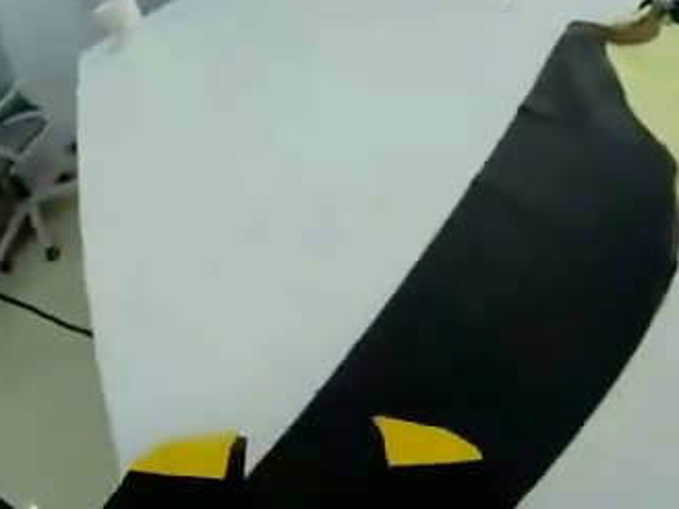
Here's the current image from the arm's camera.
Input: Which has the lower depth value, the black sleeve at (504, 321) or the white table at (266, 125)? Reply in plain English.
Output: In the depth comparison of the black sleeve at (504, 321) and the white table at (266, 125), the closer one is the black sleeve.
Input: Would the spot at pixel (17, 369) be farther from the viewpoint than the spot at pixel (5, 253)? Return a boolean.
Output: False
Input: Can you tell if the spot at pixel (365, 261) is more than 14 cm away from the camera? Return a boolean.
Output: True
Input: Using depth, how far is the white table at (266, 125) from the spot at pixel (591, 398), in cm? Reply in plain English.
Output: Measured point to point, the white table at (266, 125) and the spot at pixel (591, 398) are 29.9 cm apart.
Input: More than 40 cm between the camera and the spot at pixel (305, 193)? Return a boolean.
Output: False
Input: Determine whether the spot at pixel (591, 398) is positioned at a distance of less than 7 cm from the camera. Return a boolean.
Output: False
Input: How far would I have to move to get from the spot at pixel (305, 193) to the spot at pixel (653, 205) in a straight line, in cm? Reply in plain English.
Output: Between the spot at pixel (305, 193) and the spot at pixel (653, 205), the distance is 21.6 cm.
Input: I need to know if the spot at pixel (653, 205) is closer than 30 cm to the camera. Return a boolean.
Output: True
